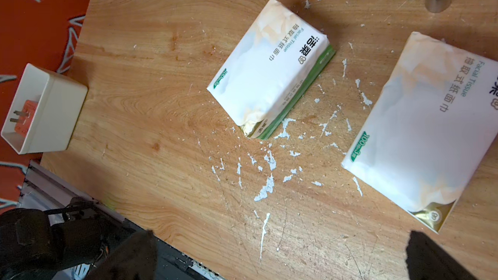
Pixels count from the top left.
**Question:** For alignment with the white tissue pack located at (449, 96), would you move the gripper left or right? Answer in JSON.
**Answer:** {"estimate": "right"}

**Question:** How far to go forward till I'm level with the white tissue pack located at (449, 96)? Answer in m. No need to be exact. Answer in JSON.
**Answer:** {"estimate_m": 0.12}

